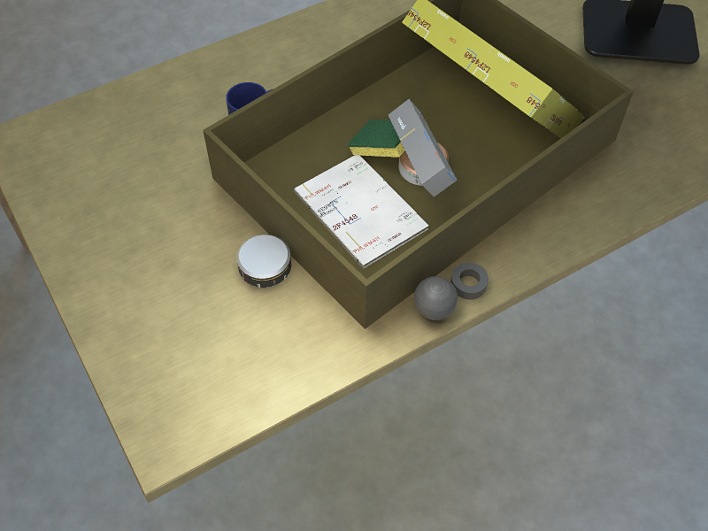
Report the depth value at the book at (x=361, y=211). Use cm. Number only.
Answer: 142
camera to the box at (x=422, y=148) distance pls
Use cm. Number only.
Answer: 132
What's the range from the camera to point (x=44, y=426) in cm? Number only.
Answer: 210
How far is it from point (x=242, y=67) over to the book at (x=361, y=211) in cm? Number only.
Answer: 43
